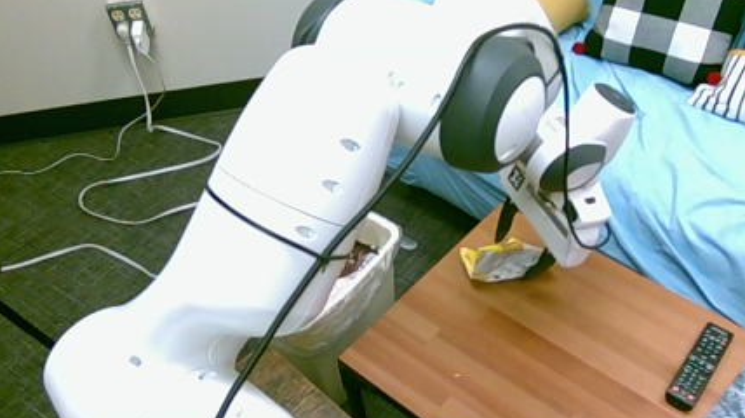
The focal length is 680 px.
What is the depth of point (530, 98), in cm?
48.5
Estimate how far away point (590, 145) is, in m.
0.869
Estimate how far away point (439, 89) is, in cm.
48.1
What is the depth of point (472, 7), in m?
0.559
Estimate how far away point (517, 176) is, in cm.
107.4
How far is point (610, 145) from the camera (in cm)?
91.2
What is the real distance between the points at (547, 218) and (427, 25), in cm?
57.5
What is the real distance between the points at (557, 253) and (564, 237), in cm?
3.0
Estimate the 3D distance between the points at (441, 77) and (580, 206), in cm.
52.7
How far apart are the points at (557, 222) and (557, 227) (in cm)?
0.8
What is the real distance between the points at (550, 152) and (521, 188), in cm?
22.0
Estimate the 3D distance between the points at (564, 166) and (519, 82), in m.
0.391
